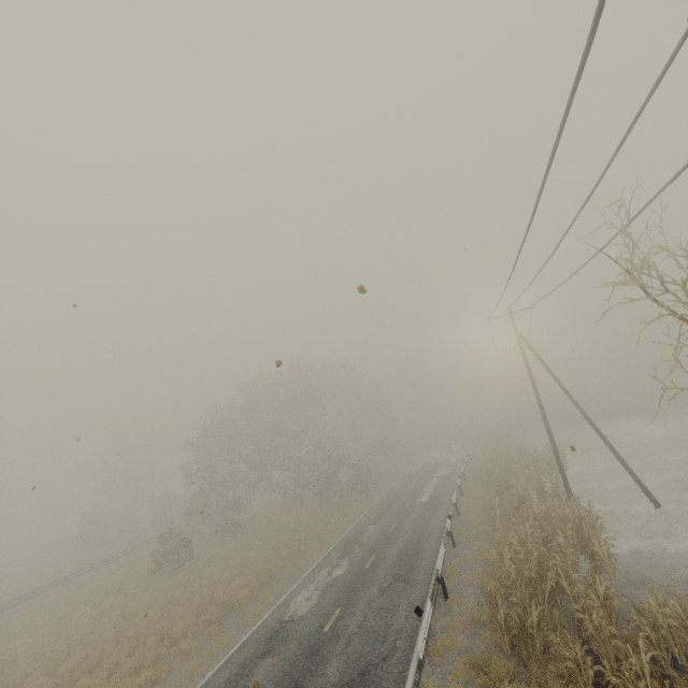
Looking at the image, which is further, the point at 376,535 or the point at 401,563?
the point at 376,535

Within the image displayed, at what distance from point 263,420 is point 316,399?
5848mm

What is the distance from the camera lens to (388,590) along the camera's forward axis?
14.8 meters

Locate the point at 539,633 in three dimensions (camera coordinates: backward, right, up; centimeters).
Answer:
(-1026, 582, -864)

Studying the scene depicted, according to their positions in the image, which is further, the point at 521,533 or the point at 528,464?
the point at 528,464

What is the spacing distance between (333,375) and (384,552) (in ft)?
100

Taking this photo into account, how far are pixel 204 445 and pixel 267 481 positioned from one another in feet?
22.3

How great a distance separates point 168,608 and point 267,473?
51.1ft

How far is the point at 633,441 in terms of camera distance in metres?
34.8

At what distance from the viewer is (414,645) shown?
36.6ft

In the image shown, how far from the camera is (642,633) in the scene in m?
8.04

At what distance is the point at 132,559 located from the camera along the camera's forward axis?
30219mm

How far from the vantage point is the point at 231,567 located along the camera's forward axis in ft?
73.0

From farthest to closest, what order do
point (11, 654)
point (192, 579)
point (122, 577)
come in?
point (122, 577) → point (192, 579) → point (11, 654)

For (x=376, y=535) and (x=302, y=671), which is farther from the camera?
(x=376, y=535)

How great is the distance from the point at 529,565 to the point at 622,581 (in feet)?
13.3

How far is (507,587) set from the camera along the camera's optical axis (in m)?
13.5

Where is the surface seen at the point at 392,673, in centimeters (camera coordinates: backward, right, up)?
(-1011, 144, -968)

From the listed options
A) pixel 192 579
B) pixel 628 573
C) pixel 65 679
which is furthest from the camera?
pixel 192 579

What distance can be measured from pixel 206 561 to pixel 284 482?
1526cm
